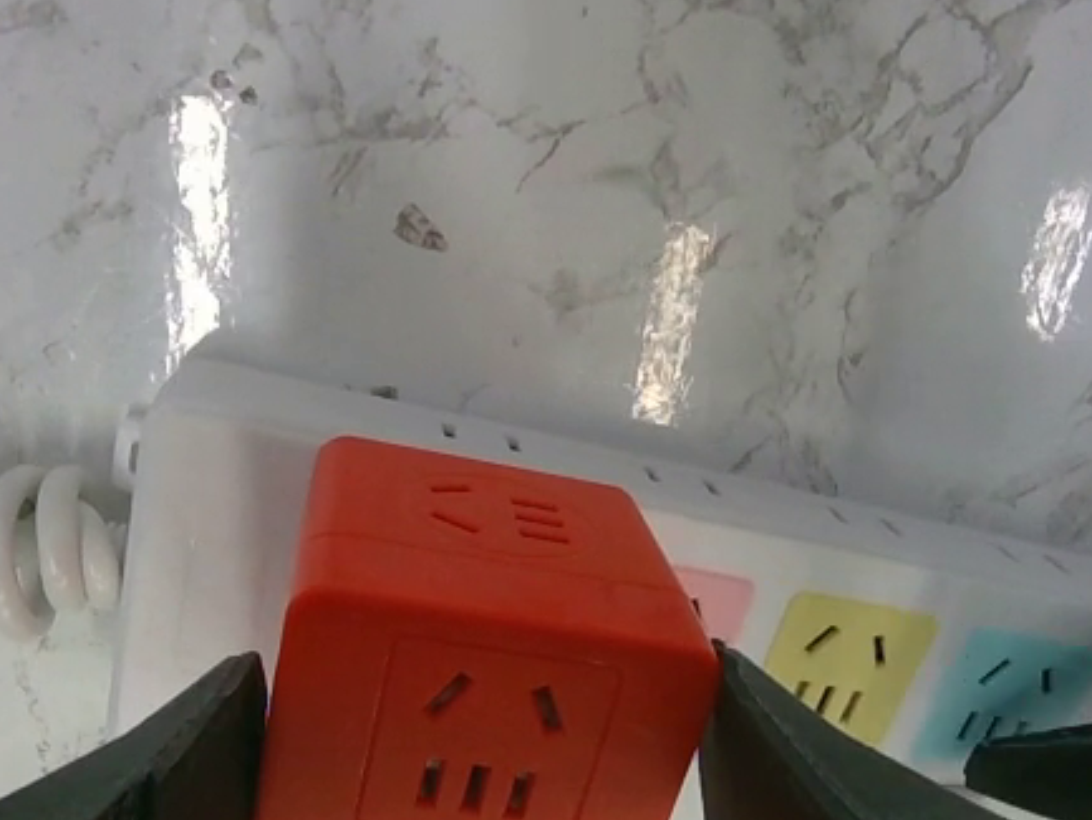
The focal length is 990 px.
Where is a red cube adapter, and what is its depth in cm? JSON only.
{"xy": [495, 677], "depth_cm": 12.4}
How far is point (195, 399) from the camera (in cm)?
16.9
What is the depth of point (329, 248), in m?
0.190
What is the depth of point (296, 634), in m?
0.120
